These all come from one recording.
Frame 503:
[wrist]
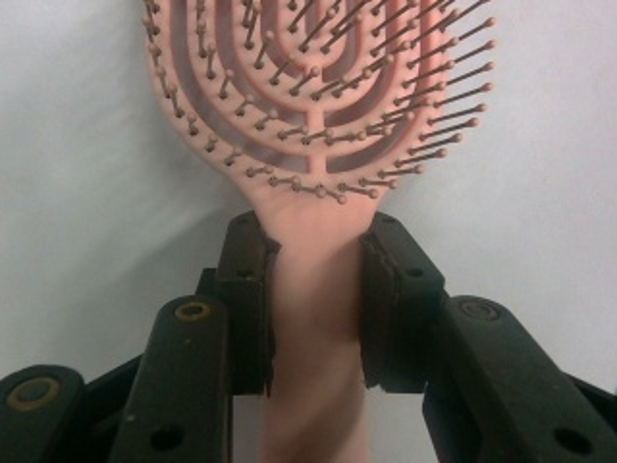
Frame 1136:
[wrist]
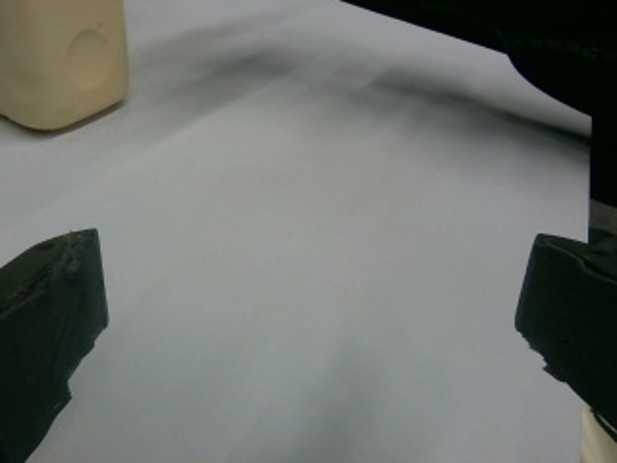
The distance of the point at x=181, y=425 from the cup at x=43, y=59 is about 199 mm.
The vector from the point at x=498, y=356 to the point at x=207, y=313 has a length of 133 mm.
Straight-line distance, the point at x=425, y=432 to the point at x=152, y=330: 114 mm.
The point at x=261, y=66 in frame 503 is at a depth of 78 mm.
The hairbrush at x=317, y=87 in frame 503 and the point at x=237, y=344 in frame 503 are 50 mm apart.
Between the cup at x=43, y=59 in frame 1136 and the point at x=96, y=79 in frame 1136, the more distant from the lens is the point at x=96, y=79 in frame 1136.
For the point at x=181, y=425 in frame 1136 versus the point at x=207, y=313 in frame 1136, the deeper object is the point at x=207, y=313 in frame 1136.
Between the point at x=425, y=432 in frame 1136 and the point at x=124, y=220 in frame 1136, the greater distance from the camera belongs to the point at x=124, y=220 in frame 1136.
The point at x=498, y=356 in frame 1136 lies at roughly 198 mm from the camera.
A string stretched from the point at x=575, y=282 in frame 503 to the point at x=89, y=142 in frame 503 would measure 137 mm.
